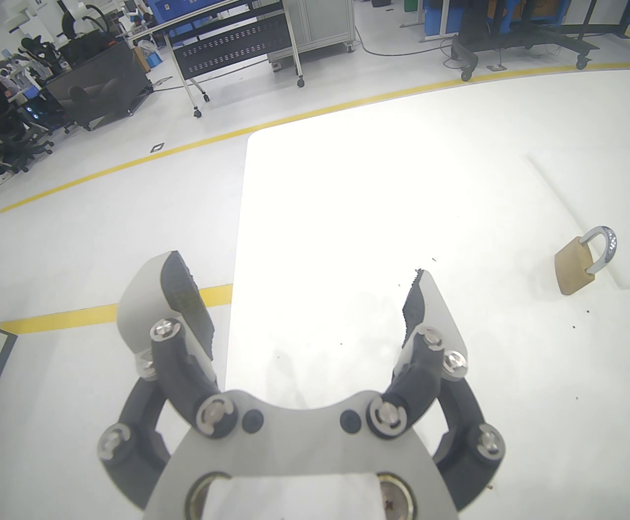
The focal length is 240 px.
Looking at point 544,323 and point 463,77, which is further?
point 463,77

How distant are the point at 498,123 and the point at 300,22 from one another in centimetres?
307.6

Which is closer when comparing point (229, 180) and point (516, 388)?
point (516, 388)

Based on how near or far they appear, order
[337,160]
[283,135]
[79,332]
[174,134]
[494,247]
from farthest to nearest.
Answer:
1. [174,134]
2. [79,332]
3. [283,135]
4. [337,160]
5. [494,247]

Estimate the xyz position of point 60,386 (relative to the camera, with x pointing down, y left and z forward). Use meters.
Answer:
(0.599, 1.160, 1.012)

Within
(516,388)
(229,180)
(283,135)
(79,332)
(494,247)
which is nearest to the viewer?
(516,388)

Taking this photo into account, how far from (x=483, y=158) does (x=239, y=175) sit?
1.576 meters

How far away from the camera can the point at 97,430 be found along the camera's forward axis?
86.3 centimetres

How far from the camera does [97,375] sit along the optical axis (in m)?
1.012

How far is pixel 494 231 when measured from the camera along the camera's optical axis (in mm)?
253

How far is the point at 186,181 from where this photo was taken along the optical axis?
5.733ft

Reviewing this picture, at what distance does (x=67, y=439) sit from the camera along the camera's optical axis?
85.9cm

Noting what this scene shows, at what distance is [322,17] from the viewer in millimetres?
2323

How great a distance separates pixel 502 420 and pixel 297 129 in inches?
19.22

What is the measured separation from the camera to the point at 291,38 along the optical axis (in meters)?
2.028

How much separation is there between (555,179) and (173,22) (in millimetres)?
2743

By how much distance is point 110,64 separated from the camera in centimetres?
282.8

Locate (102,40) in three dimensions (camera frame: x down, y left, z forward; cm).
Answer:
(-287.8, 266.8, 271.7)

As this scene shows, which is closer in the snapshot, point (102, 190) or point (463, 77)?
point (463, 77)

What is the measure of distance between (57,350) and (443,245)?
1774 millimetres

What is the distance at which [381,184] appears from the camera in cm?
32.4

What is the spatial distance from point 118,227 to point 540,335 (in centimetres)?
212.7

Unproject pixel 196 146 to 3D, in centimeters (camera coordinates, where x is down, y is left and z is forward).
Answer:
(-101.4, 97.5, 204.9)
